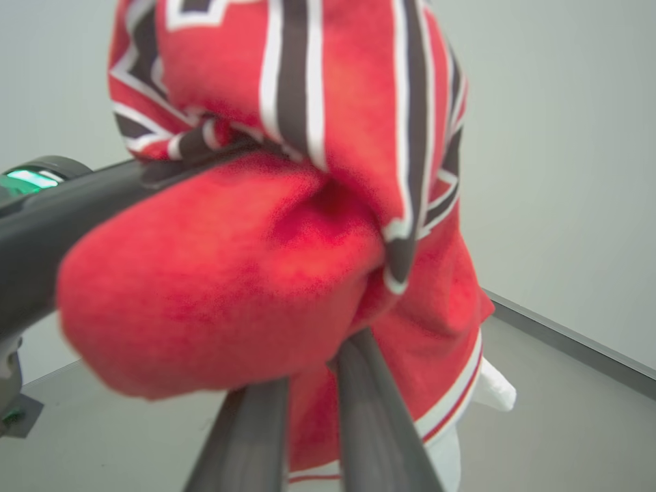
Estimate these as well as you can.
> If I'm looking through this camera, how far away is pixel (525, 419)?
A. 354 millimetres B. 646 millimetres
B
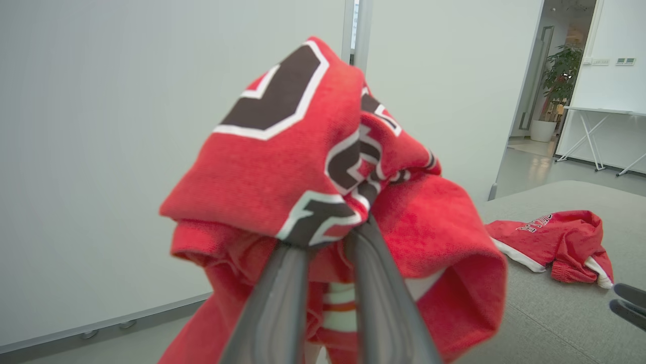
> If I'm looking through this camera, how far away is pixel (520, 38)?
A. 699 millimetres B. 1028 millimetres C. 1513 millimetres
B
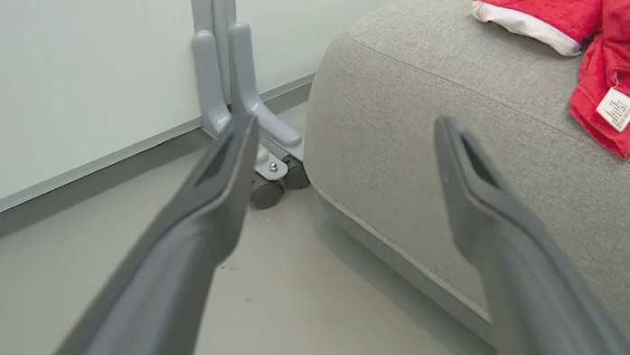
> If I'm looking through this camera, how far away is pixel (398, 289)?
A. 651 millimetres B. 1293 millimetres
A
